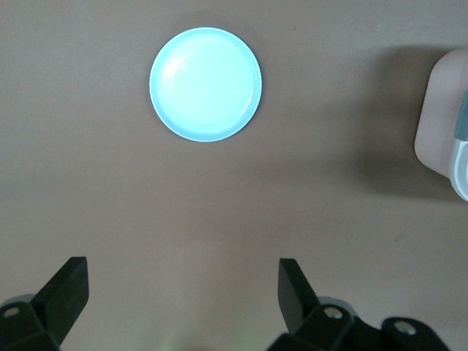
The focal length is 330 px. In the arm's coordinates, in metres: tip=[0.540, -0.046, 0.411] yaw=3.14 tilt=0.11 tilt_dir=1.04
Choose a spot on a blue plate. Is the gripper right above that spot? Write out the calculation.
Blue plate: at (205, 85)
Spot straight below the gripper: (210, 146)
Error right in the image ≈ -0.006 m
Error up in the image ≈ 0.105 m
Image right, in the arm's axes = (cos(yaw), sin(yaw)) = (cos(3.14), sin(3.14)) = (-1.000, 0.002)
Image up, in the arm's axes = (-sin(yaw), cos(yaw)) = (-0.002, -1.000)
Move = error right × image right + error up × image up = -0.006 × (-1.000, 0.002) + 0.105 × (-0.002, -1.000) = (0.006, -0.105) m
New position = tip + move = (0.540, -0.046) + (0.006, -0.105) = (0.546, -0.151) m
Distance to move = √(0.006² + (-0.105)²) = 0.105 m
Lined up (within 0.02 m)? 0.105 ≥ 0.02, so no
